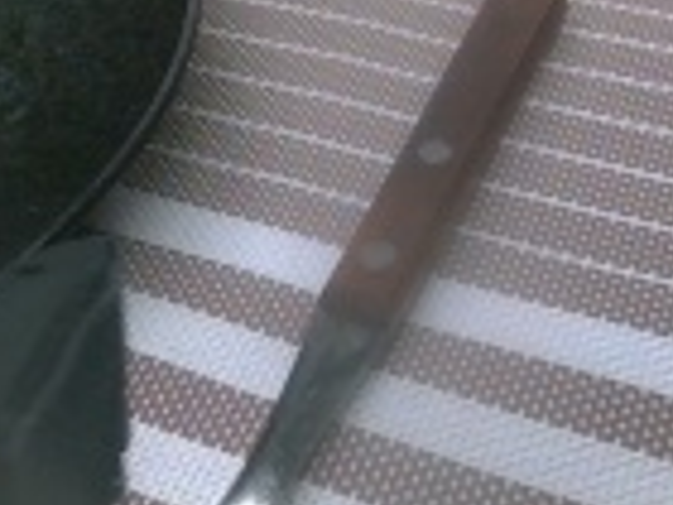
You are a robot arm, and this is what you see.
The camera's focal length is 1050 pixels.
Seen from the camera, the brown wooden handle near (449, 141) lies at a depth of 194 mm.
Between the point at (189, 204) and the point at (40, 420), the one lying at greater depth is the point at (189, 204).
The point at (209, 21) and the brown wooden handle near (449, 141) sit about 72 mm from each other.
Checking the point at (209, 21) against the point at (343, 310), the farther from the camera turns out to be the point at (209, 21).
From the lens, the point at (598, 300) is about 175 mm away.
